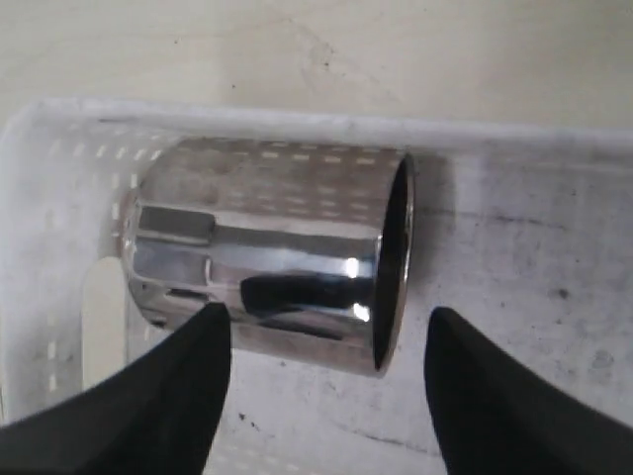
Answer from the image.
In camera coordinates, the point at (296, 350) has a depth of 14 cm.
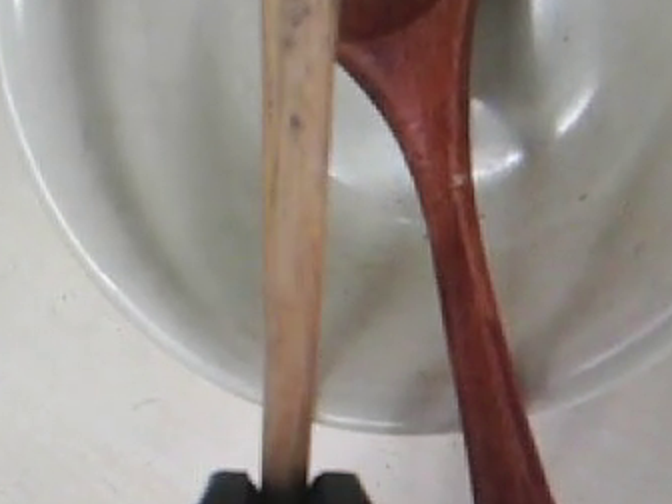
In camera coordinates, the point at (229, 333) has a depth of 17 cm.
